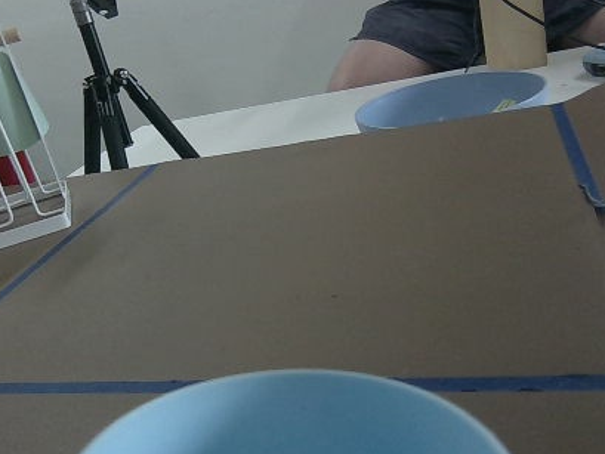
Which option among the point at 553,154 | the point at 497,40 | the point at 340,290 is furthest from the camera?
the point at 497,40

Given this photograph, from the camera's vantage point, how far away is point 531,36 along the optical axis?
1.163 meters

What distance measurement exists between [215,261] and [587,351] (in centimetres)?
24.9

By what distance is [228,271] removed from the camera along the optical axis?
45.2 centimetres

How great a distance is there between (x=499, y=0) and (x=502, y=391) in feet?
3.248

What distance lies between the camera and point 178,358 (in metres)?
0.361

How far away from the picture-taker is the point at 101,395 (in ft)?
1.124

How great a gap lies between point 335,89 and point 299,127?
0.948ft

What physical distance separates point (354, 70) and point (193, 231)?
3.133 ft

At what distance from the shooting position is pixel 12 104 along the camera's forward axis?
0.602 metres

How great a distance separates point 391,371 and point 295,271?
13.0cm

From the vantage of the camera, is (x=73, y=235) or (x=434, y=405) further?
(x=73, y=235)

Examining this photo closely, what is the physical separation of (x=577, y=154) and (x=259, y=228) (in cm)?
23.3

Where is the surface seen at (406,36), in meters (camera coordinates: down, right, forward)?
(-0.383, 0.206, 1.422)

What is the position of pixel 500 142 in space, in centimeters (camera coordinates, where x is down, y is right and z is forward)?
(-6.7, 15.8, 57.2)

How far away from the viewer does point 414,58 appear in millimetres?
1413

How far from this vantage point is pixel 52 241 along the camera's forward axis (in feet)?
1.888

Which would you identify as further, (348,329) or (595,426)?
(348,329)

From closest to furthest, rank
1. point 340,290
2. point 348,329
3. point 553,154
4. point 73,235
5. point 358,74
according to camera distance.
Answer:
point 348,329, point 340,290, point 553,154, point 73,235, point 358,74

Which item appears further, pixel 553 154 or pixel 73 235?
pixel 73 235

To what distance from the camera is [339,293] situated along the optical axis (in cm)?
39.4

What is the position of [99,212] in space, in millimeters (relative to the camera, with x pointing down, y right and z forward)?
(-14, -189, 628)

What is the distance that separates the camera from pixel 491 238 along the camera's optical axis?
419 millimetres
